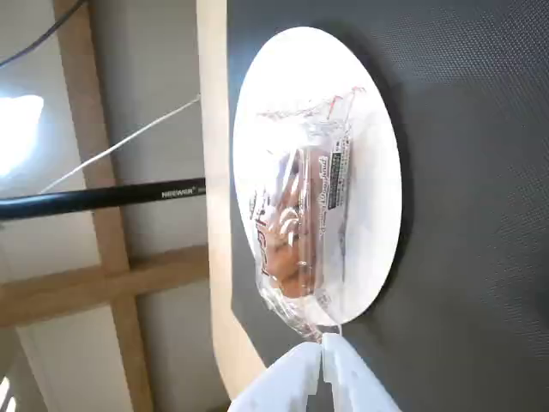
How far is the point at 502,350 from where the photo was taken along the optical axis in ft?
0.37

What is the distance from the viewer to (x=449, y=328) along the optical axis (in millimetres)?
129

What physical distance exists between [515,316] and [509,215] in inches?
1.47

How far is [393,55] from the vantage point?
0.13 metres

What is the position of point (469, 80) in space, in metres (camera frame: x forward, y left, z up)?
(0.105, -0.078, 0.051)

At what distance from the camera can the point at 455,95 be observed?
0.11 m

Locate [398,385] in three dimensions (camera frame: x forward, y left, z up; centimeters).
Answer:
(15.8, -7.8, -8.5)

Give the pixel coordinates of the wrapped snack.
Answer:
(296, 236)

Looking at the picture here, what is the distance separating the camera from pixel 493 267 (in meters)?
0.11

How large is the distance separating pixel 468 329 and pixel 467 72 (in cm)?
9.9

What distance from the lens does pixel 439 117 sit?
0.12 m

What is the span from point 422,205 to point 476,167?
2.5 centimetres

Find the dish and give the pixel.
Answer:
(377, 184)

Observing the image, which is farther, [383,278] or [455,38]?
[383,278]

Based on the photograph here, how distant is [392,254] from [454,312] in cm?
3.3

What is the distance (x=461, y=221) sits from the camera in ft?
0.38

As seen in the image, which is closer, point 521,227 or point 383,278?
point 521,227

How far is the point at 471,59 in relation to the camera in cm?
10.3
